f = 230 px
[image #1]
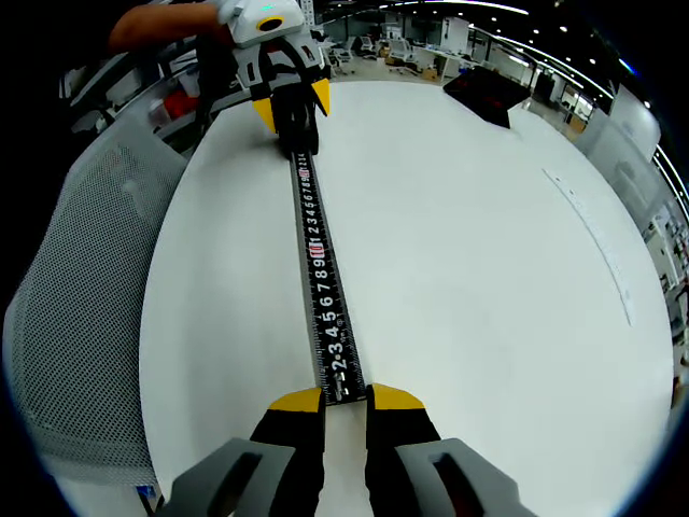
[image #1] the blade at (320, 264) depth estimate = 6 inches.
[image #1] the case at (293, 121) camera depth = 8 inches.
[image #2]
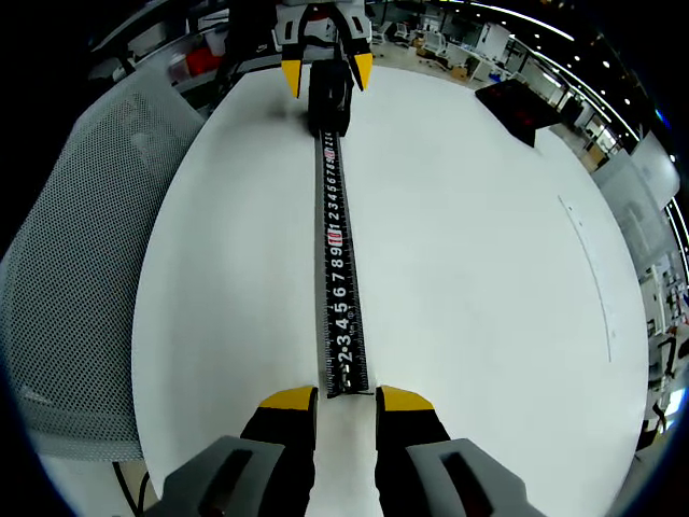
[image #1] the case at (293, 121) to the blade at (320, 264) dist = 7 inches.
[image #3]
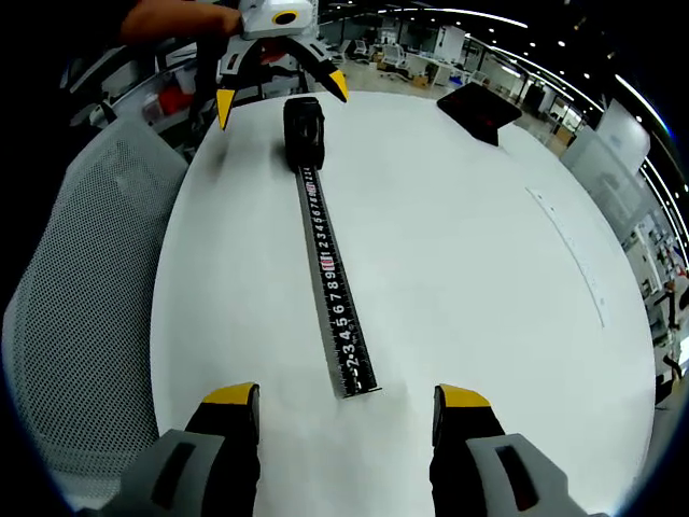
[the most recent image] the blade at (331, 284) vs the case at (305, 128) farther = The case.
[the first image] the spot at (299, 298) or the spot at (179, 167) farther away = The spot at (179, 167).
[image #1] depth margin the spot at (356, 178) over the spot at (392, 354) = 3 inches.
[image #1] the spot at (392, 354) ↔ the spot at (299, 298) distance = 3 inches.
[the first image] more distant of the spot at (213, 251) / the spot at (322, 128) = The spot at (322, 128).
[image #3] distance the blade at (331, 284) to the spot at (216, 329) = 4 inches.
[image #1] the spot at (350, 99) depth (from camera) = 13 inches.
